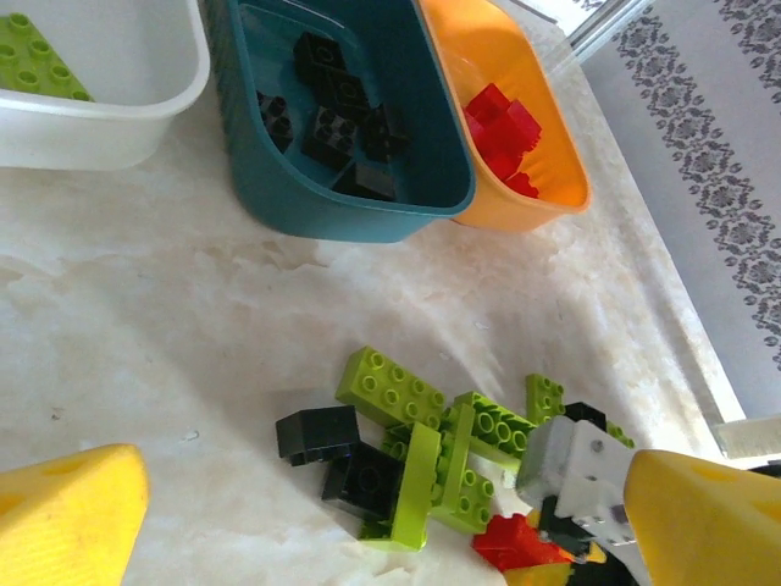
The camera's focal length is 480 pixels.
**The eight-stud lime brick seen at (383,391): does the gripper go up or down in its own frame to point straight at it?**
It's down.

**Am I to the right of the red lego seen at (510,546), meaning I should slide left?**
No.

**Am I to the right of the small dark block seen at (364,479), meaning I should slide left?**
Yes.

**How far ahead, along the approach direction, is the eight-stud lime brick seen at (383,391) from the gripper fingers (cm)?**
About 15.7 cm, forward only.

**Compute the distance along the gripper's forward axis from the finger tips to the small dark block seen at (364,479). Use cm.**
It's 11.4 cm.

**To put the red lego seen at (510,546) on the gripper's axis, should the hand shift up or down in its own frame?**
To aim directly at the red lego seen at (510,546), the end effector must shift, in its own frame, down.

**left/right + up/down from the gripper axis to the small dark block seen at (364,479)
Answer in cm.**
You'd move 1.1 cm to the left and 12.3 cm down.

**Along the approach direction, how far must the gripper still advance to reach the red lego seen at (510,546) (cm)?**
11.5 cm in the pointing direction.

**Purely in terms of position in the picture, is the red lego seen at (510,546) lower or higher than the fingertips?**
The red lego seen at (510,546) is lower in the picture.

